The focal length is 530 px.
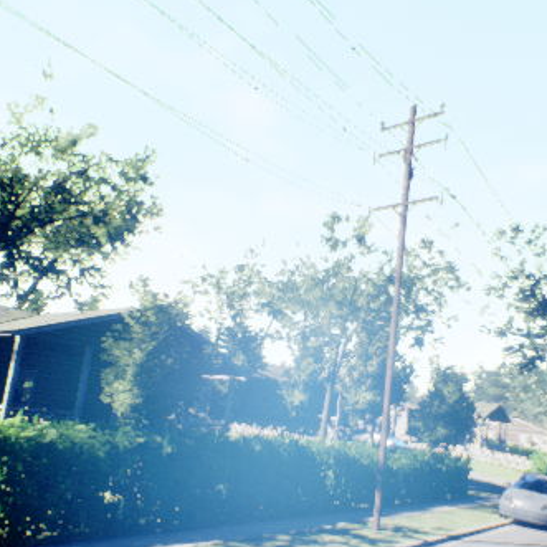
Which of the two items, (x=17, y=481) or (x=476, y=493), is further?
(x=476, y=493)

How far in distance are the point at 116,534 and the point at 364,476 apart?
886 cm

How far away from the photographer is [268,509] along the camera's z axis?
1329 centimetres

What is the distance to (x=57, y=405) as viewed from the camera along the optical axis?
2422 centimetres

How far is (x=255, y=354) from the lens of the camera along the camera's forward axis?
36.6 m

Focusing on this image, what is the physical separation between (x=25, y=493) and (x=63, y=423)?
188cm

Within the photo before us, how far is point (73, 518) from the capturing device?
30.1 feet

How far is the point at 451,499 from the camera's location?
67.4ft

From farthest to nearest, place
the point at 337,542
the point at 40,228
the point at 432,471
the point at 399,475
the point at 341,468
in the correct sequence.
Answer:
the point at 432,471 > the point at 399,475 > the point at 341,468 > the point at 40,228 > the point at 337,542

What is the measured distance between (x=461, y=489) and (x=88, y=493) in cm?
1767

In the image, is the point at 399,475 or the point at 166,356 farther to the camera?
the point at 399,475

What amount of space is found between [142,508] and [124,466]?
1.11m

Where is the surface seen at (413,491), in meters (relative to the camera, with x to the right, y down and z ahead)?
(5.29, 8.30, 18.60)

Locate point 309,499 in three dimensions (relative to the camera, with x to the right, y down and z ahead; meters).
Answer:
(1.03, 6.41, 14.04)

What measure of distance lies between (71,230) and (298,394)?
796 inches

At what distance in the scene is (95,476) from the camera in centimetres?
986

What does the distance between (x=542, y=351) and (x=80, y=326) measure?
3932 centimetres

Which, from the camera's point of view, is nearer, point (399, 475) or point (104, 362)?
point (399, 475)

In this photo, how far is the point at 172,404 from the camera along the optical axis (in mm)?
16560

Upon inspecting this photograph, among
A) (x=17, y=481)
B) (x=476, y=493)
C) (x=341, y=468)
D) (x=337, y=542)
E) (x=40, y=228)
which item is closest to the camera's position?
(x=17, y=481)

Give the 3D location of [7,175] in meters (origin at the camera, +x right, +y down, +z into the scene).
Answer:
(-5.31, -1.82, 11.50)

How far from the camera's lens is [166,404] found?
1681 cm

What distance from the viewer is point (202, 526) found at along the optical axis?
1124 centimetres
